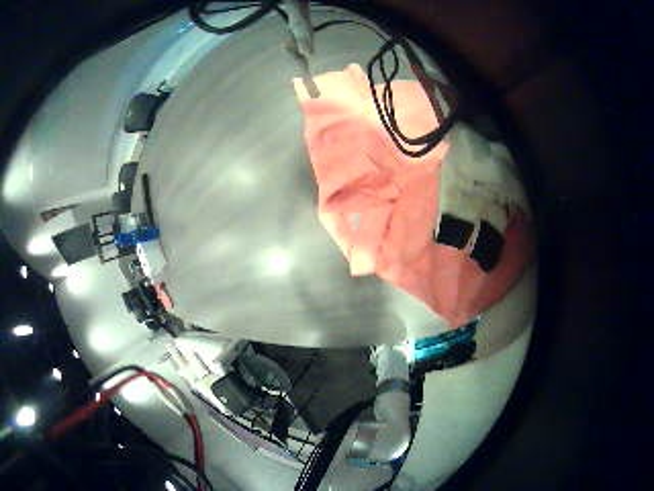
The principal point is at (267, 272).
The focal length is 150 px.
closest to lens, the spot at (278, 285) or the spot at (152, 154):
spot at (278, 285)
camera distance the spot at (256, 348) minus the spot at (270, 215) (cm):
154.7
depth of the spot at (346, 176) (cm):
18.8
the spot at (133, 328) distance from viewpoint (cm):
345.9
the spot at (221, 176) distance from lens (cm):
37.6
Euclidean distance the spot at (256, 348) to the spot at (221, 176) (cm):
198.0
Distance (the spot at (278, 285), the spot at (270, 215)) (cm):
17.5
